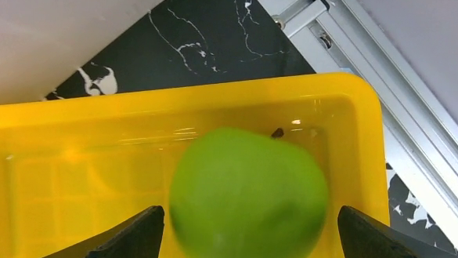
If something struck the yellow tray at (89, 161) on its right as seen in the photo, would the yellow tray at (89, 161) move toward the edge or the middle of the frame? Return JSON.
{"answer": "the edge"}
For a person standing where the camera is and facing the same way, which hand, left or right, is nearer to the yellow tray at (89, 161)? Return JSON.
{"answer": "left"}
